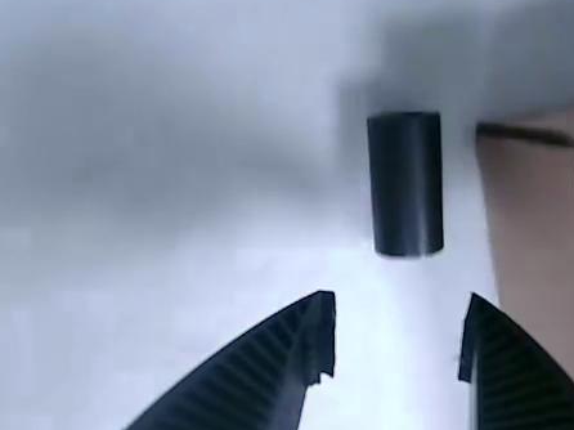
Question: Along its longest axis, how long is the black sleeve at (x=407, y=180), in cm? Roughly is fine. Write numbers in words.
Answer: three centimetres

